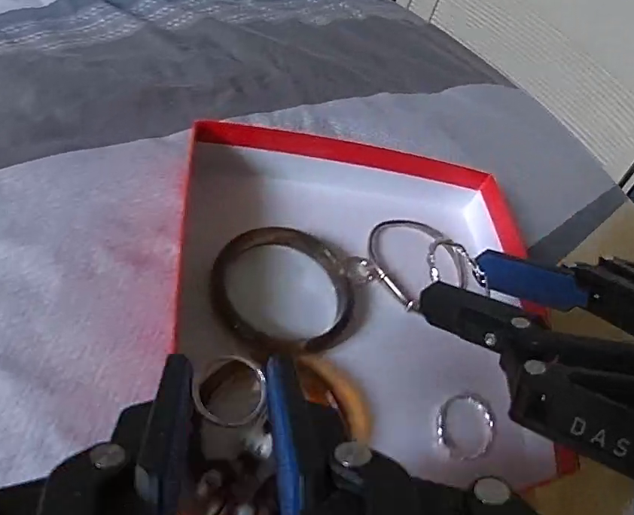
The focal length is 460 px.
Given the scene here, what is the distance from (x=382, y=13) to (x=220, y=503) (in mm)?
591

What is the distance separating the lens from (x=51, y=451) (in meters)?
0.156

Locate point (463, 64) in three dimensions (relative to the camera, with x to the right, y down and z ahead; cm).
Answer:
(19.0, -23.4, 52.0)

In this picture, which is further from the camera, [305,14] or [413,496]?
[305,14]

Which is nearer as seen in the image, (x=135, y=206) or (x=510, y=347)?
(x=510, y=347)

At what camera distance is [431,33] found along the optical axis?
56.3 cm

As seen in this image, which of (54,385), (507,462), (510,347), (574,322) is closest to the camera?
(510,347)

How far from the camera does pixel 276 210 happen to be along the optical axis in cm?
27.3

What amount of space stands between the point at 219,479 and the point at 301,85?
1.001ft

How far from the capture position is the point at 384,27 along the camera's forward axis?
1.697 ft

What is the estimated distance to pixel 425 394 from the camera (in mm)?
237

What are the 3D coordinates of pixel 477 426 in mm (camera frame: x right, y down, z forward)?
(92, 92, 235)

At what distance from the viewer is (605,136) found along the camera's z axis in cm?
98.6

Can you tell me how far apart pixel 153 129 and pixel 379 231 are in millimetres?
160

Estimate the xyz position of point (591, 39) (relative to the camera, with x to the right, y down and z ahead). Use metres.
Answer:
(0.716, -0.522, 0.918)

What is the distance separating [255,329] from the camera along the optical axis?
21.7 cm

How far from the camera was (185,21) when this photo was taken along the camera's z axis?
0.389 metres

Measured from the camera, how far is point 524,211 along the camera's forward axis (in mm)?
357

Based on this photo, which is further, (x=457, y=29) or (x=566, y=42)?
(x=457, y=29)

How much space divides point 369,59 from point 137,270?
0.344 metres

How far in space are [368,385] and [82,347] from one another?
0.140 metres

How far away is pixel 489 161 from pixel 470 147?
0.069 feet

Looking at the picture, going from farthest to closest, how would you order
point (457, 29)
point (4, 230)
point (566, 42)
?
point (457, 29) > point (566, 42) > point (4, 230)
